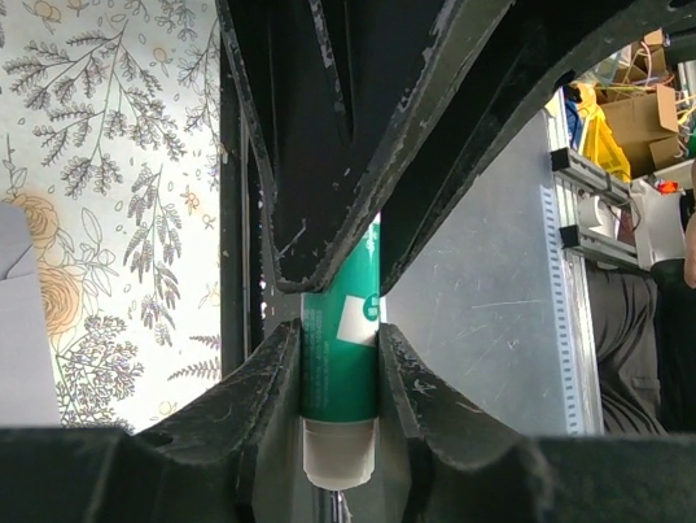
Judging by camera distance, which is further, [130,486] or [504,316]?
[504,316]

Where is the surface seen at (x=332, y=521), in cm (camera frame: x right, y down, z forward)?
(-1.1, 18.4, 39.3)

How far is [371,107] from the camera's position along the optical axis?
122 millimetres

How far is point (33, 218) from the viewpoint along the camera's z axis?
286 mm

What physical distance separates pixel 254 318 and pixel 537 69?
10.92 inches

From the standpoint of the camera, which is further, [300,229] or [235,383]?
[300,229]

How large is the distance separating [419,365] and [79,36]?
0.308 m

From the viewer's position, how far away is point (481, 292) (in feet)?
1.939

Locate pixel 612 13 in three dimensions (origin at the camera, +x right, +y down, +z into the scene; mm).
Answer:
(62, -58, 130)

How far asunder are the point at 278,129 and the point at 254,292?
0.256 metres

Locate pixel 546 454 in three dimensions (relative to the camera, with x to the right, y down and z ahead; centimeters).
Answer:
(1.3, 1.2, 3.5)

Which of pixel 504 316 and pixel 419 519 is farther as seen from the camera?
pixel 504 316

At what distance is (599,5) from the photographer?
131mm

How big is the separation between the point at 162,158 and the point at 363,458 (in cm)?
26.7

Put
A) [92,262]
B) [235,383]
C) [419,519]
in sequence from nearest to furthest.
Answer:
[419,519], [235,383], [92,262]

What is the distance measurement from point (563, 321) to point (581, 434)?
14.8 cm

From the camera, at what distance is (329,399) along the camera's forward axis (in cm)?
13.1

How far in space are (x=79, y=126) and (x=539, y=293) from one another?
21.82 inches

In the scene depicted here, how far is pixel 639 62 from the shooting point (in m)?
3.162

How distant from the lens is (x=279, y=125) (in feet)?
0.439

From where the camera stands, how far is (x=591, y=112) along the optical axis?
265.4 cm

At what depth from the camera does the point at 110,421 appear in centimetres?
29.6

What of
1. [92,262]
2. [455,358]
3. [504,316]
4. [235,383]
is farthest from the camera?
[504,316]
